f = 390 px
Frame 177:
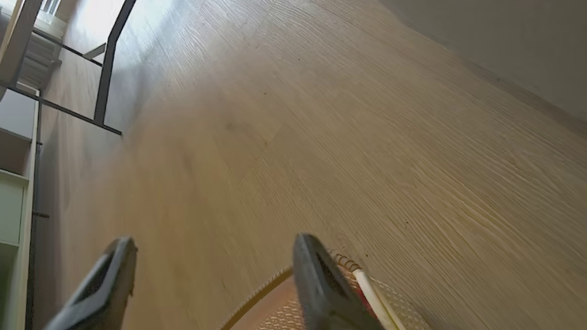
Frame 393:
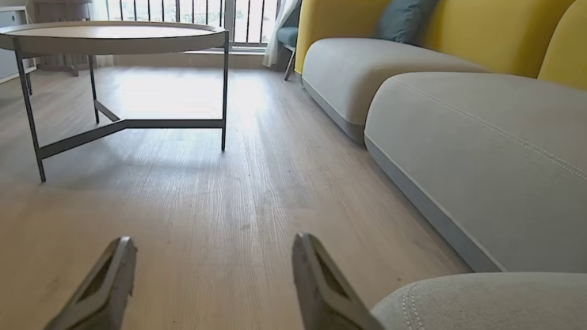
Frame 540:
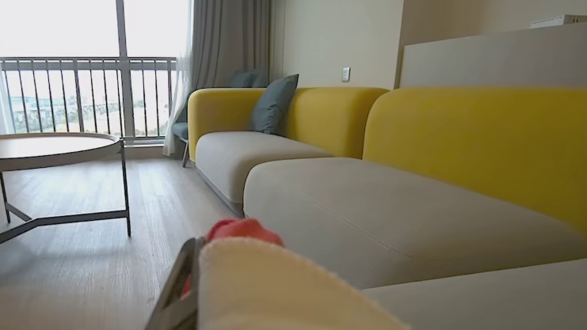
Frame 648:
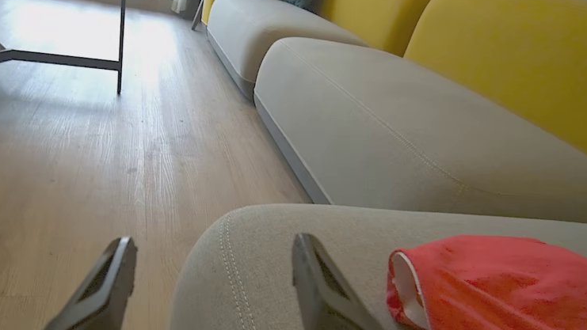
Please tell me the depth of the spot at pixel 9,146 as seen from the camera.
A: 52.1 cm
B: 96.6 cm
B
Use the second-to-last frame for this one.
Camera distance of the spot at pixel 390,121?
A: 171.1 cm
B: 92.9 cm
A
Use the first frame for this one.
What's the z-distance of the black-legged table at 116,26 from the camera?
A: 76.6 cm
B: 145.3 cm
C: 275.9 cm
B
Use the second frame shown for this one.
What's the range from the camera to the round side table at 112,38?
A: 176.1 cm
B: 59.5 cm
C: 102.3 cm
C
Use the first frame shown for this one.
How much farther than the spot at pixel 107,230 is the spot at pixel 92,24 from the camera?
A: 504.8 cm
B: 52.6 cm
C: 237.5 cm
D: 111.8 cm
D
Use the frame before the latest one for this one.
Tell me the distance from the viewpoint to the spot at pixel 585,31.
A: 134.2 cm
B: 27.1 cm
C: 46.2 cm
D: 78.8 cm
A
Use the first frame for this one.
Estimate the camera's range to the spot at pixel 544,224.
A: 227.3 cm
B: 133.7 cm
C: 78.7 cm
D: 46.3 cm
D
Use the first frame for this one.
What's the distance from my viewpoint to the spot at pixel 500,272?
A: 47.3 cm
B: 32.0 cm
A
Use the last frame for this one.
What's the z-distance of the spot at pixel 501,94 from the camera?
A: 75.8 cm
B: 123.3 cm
B
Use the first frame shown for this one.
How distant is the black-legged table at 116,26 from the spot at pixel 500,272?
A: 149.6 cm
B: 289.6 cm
A
